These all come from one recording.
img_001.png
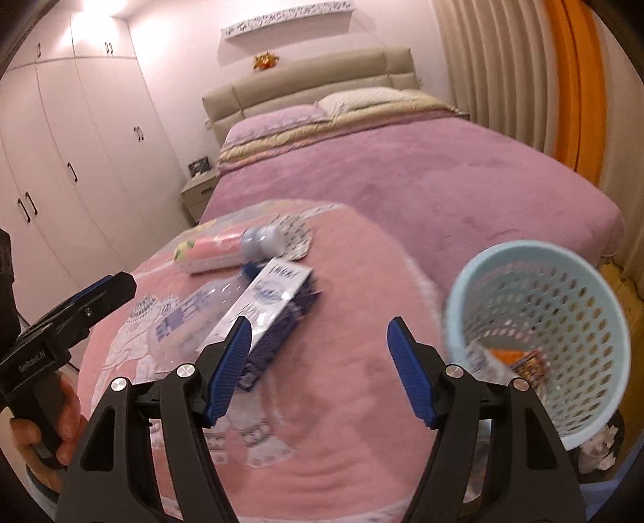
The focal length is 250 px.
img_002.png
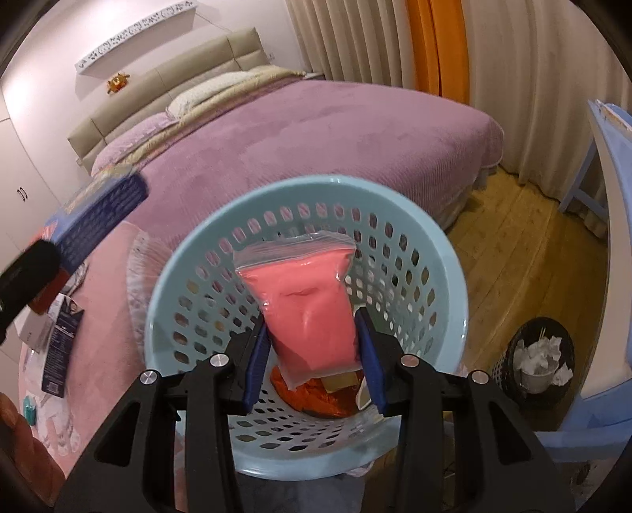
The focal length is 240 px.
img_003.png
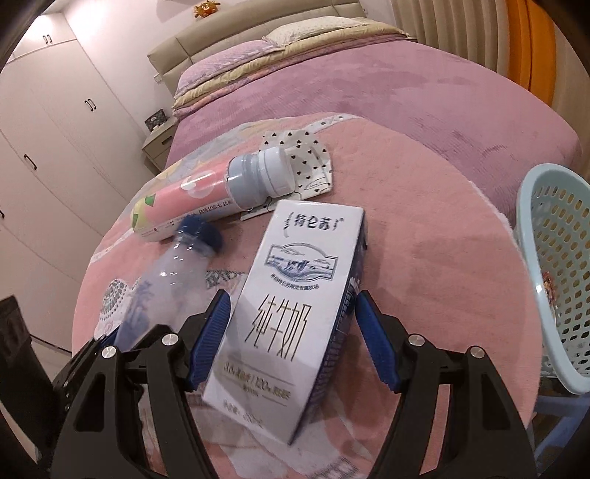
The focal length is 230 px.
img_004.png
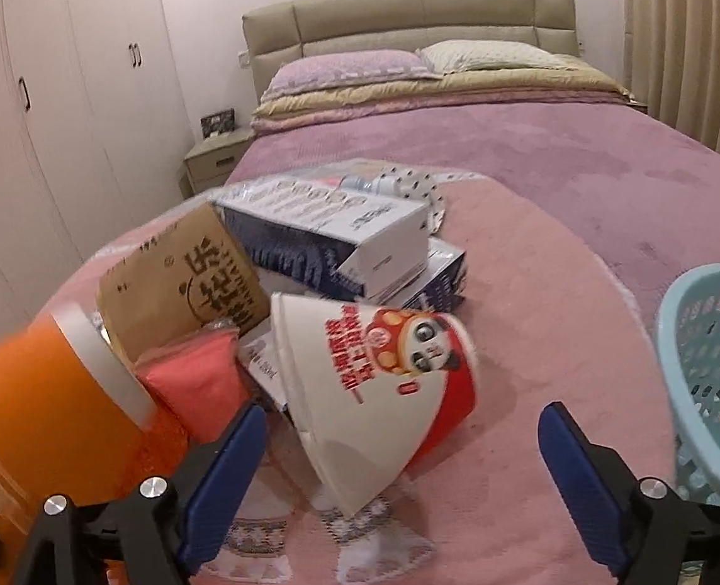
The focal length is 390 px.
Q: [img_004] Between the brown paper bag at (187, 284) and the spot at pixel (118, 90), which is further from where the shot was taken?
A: The spot at pixel (118, 90).
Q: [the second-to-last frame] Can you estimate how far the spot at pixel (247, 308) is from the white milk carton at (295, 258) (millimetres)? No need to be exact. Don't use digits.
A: Thirty-six millimetres.
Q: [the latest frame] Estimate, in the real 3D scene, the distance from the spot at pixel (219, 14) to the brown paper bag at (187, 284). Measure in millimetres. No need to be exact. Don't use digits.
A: Two thousand four hundred twenty-one millimetres.
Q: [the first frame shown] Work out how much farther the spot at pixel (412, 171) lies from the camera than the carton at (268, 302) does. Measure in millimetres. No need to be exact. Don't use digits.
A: Six hundred fifteen millimetres.
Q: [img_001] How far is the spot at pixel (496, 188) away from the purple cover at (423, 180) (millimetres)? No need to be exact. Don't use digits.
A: Two hundred sixty-four millimetres.
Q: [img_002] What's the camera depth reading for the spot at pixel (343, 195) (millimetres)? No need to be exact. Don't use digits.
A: Two hundred forty-one millimetres.
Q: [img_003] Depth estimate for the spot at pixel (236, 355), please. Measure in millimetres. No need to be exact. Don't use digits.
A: One hundred two millimetres.
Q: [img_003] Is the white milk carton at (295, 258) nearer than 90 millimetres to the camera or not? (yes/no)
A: No.
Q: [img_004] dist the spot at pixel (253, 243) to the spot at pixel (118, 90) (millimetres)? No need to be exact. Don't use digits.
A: One thousand eight hundred forty-four millimetres.
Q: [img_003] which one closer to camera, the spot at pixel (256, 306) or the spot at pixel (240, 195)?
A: The spot at pixel (256, 306).
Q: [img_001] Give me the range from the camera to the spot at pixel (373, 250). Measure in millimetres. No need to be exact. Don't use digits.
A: Two hundred eighty-nine millimetres.
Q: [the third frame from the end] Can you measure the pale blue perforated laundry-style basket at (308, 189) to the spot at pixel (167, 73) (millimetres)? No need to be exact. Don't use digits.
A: Two thousand one hundred thirty-one millimetres.
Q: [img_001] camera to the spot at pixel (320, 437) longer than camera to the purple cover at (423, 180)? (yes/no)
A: No.
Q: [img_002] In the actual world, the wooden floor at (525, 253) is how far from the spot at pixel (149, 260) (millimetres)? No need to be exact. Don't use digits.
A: One thousand three hundred millimetres.
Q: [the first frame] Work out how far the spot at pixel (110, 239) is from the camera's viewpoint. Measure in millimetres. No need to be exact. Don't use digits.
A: One thousand thirty-nine millimetres.
